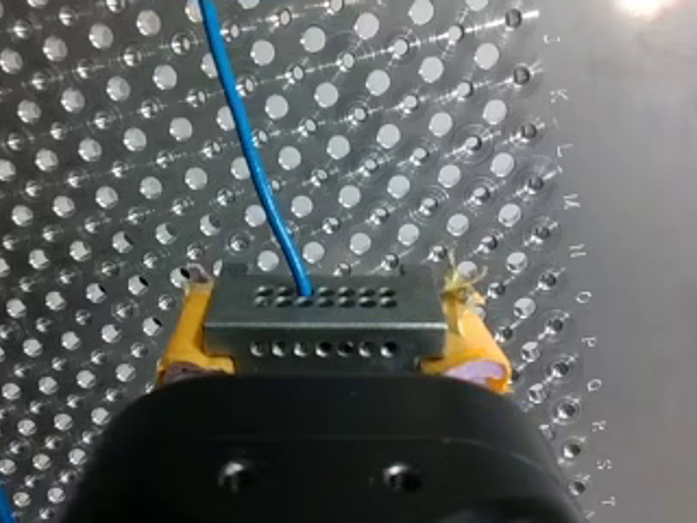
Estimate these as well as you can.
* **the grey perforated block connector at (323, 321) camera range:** 4.6 inches
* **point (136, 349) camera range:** 11.7 inches
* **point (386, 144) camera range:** 10.0 inches
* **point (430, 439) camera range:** 3.1 inches
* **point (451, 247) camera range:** 10.5 inches
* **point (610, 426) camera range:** 11.3 inches
